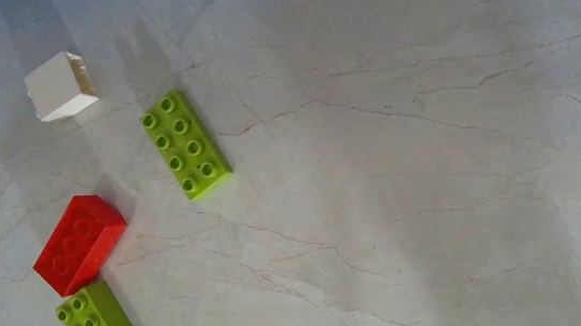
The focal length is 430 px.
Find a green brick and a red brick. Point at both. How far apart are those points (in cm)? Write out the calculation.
Green brick: pixel (186, 144), depth ≈ 25.9 cm
Red brick: pixel (80, 244), depth ≈ 27.5 cm
Difference in the image plane ≈ 9.7 cm
Depth difference = 27.5 - 25.9 = 1.6 cm
Distance = √(difference in the image plane² + depth difference²) = √(9.7² + 1.6²) = 9.8 cm
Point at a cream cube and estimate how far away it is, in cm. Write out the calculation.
Location: (62, 85)
Opposite edges: (30, 98), (87, 74)
Size in pixels = √((87 - 30)² + (98 - 74)²) = 62 px
Actual size ≈ 4.0 cm
Depth = focal length · actual size / size in pixels = 430 · 4.0 / 62 = 27.7 cm
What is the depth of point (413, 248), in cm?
23.9
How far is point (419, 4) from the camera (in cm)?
22.5
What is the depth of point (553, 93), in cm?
21.2
